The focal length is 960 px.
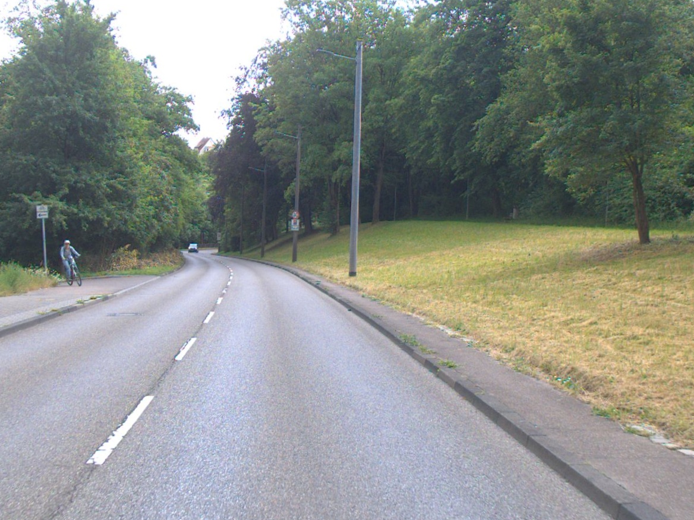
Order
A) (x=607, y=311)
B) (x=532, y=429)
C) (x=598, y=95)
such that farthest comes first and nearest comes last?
(x=598, y=95) > (x=607, y=311) > (x=532, y=429)

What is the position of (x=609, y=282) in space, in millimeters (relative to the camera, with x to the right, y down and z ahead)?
(5617, 453, 20814)

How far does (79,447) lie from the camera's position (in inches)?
284

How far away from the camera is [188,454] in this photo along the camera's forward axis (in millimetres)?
7088

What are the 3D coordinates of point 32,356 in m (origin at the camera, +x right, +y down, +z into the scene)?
(-4.37, 1.28, 13.16)

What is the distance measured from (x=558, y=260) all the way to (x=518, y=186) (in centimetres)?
4361

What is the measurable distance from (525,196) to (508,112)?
11.2 m

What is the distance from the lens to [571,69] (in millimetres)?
29565

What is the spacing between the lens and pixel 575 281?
22.1m

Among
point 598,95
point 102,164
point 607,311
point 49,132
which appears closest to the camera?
point 607,311

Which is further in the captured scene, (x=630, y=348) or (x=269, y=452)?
(x=630, y=348)

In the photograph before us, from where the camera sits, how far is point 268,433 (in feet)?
26.1

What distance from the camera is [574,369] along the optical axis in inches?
423

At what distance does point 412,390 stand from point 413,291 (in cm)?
1556

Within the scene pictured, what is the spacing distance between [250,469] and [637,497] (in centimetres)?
258

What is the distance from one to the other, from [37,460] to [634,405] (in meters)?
5.01

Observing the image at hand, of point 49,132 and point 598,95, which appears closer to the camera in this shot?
point 598,95

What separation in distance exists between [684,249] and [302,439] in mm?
20607

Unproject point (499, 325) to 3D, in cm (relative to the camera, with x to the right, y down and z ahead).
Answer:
(247, 101, 1571)

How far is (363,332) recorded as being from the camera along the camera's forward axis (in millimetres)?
17213

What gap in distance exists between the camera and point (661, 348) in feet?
37.7

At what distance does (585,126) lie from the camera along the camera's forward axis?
29.1 metres

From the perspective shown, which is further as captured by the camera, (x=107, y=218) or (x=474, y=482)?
(x=107, y=218)
